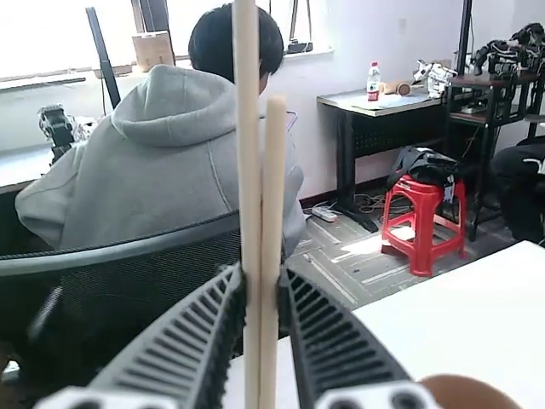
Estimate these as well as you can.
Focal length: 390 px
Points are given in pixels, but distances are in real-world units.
(1) If I drew a straight line from the spot at pixel (334, 59) to the spot at pixel (417, 294), how long would it be? Tell me briefly.
Solution: About 192.9 cm, straight-line.
(2) Relative to the spot at pixel (438, 356), how far back does the spot at pixel (417, 294) sit? Tell me briefly.
Solution: 8.2 cm more distance.
(3) What depth does the camera see the spot at pixel (308, 97) at? Tell me briefly.
Solution: The camera is 224.3 cm from the spot at pixel (308, 97).
(4) Can you tell how far the spot at pixel (203, 152) is from the camera? Tell me briefly.
Solution: Approximately 59.0 cm.
(5) Taking 110 cm as the threshold, is the spot at pixel (334, 59) beyond it from the camera?
Solution: yes
(6) Please compute the straight-line distance between the spot at pixel (295, 39) and the spot at pixel (438, 356). Tell me briefly.
Solution: The distance is about 197.2 cm.
(7) Quick one: depth of the spot at pixel (535, 308)? Tell me briefly.
Solution: Approximately 48.8 cm.
